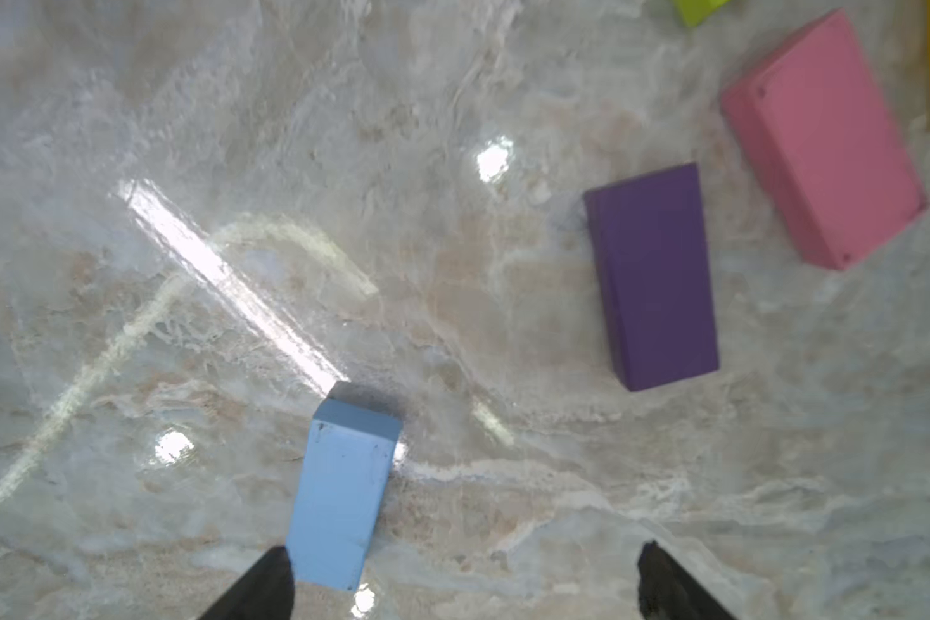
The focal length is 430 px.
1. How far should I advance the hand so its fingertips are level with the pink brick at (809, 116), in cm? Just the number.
7
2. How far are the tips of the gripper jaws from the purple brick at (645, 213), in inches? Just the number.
4
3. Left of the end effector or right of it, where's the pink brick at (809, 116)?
right
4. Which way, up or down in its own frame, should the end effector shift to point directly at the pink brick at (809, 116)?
up
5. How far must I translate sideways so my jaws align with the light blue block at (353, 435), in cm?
left by 4
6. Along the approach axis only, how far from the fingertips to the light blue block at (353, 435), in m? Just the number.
0.05
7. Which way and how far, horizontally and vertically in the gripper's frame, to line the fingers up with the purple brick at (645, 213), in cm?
right by 5; up by 6
